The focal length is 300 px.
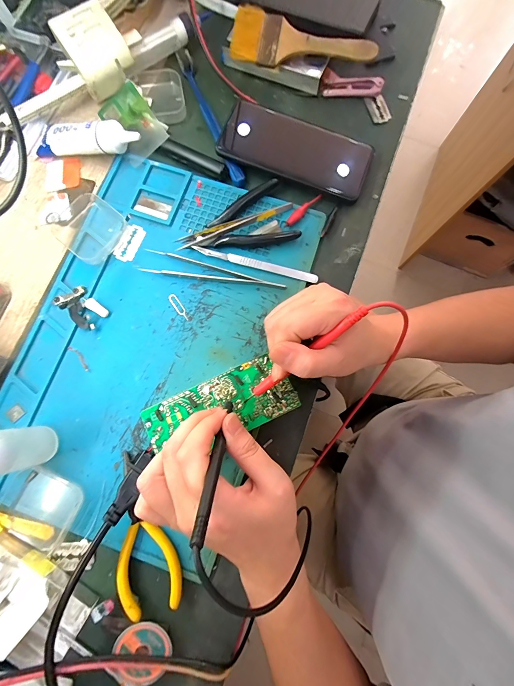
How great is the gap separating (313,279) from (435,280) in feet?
3.325

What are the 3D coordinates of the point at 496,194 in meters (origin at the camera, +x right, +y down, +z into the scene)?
(0.647, -0.401, 0.804)

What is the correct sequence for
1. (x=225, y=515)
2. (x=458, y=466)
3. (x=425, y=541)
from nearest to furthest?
(x=225, y=515) < (x=425, y=541) < (x=458, y=466)

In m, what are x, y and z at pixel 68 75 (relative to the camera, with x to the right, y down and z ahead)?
(-0.217, -0.309, 0.344)

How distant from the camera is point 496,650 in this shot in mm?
165

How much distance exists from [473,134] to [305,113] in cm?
87.4

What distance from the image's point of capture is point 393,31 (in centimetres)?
37.3

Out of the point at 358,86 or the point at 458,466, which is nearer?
the point at 458,466

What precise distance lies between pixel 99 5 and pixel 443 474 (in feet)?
1.921

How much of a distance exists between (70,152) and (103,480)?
13.81 inches

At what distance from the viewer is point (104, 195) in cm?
33.0

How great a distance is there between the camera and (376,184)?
0.335m

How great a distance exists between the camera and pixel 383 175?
33.7 centimetres

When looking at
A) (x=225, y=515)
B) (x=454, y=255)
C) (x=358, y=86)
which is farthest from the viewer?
(x=454, y=255)

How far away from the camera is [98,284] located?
0.310 m

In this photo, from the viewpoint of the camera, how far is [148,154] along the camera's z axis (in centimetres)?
33.8

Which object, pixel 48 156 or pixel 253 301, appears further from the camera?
pixel 48 156

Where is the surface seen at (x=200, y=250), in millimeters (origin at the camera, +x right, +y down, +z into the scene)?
(-60, -98, 316)

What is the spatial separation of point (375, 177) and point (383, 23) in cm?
22.0

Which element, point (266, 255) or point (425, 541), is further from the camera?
point (266, 255)

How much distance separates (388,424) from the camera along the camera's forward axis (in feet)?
1.334

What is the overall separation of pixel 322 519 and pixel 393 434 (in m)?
0.214

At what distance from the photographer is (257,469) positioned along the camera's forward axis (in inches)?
8.27
